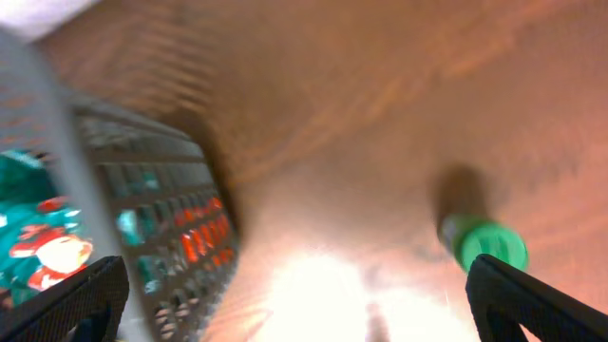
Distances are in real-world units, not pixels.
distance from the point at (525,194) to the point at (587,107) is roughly 12.4 centimeters
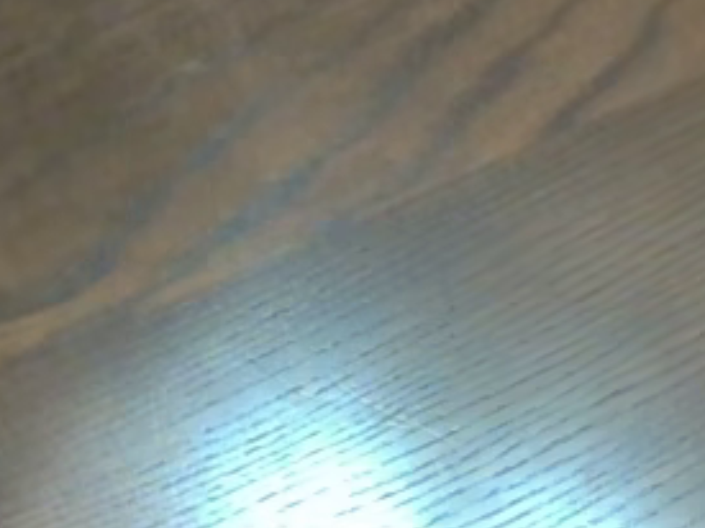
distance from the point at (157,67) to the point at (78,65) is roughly 2.5 centimeters
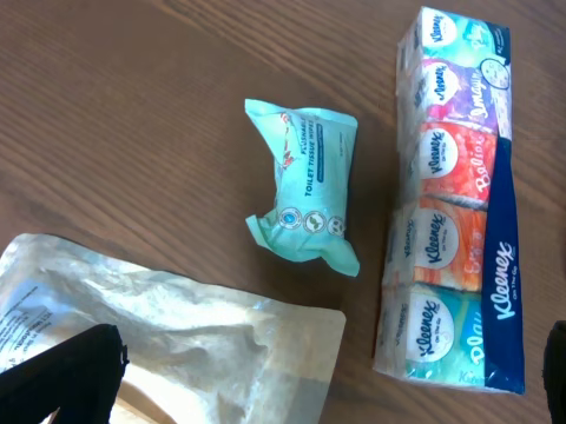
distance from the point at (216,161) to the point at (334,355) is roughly 16.2 centimeters
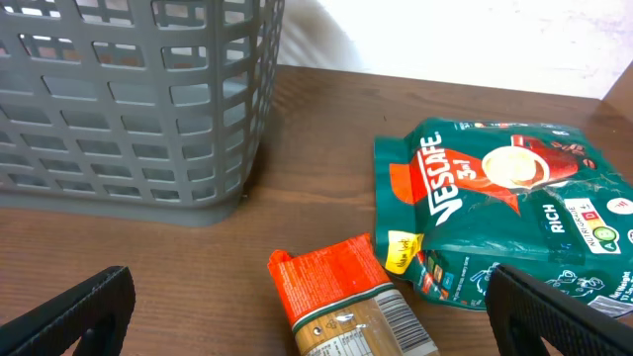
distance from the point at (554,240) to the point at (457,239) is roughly 6.4 centimeters
